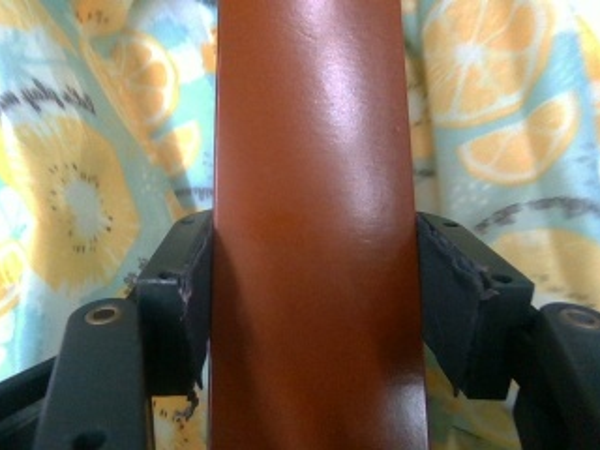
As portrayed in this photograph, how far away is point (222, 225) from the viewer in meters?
0.086

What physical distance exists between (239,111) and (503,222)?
0.274ft

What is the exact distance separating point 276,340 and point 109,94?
0.339 ft

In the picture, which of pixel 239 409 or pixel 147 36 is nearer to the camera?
pixel 239 409

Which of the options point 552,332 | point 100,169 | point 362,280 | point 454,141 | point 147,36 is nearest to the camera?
point 552,332

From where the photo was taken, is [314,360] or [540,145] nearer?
[314,360]

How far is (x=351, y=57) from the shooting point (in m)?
0.095

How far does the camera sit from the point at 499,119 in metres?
0.129

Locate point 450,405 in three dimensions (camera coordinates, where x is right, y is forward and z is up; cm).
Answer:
(4.3, 11.9, -5.2)

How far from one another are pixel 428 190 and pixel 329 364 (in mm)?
113

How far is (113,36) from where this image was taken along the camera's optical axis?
0.164 m

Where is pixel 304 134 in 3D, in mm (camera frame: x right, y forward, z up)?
(1, 91, 20)

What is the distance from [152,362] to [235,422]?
0.021 metres

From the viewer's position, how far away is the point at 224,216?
3.41 inches

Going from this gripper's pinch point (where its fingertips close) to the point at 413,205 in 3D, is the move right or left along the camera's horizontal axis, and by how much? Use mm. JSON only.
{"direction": "right", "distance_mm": 23}

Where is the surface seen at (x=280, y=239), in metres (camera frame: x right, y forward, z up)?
(-0.004, 0.086, -0.003)

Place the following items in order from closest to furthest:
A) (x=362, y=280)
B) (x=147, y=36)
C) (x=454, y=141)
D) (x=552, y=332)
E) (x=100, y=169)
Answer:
(x=552, y=332) < (x=362, y=280) < (x=100, y=169) < (x=454, y=141) < (x=147, y=36)

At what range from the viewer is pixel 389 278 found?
8.7 centimetres

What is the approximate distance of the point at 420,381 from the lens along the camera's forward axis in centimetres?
8.3

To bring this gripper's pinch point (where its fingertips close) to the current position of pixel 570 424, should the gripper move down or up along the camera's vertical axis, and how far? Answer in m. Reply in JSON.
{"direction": "down", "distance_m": 0.019}

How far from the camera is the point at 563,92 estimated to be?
0.117 metres

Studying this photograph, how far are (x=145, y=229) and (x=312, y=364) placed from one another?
7.4 cm

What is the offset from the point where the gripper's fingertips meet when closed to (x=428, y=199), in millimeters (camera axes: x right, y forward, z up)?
(52, 60, 17)

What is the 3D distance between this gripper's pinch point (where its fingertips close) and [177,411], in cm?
6.0

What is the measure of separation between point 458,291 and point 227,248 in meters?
0.046

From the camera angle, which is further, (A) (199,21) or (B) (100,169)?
(A) (199,21)

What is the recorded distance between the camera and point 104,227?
0.358 feet
